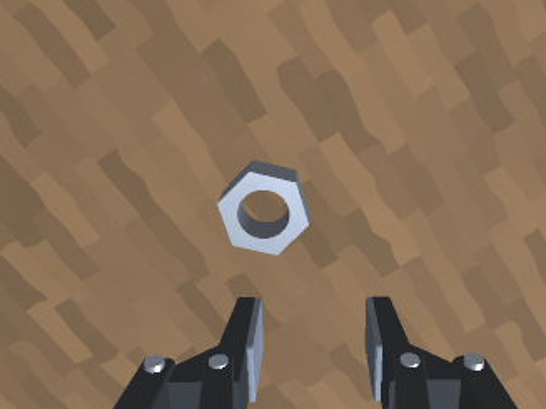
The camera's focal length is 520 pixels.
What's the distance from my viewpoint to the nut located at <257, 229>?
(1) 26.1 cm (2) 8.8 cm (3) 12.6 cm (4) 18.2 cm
1

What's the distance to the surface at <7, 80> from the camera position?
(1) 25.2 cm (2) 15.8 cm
1

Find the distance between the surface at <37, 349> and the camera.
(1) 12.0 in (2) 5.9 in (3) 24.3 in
1

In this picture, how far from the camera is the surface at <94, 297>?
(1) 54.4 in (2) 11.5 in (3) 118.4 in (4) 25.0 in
2

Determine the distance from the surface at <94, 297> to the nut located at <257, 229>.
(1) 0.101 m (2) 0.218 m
1

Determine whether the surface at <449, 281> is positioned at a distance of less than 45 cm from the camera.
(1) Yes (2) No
1

